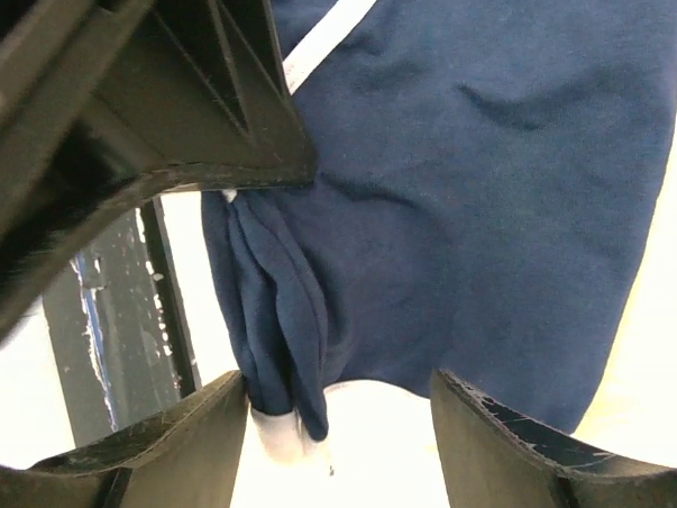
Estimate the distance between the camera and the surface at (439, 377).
0.132 metres
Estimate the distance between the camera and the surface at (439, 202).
0.161 metres
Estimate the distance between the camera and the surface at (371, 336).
0.177 metres
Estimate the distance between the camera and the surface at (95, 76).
0.066 metres
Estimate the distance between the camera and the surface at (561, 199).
0.148 metres
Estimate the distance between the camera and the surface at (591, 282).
0.147 metres
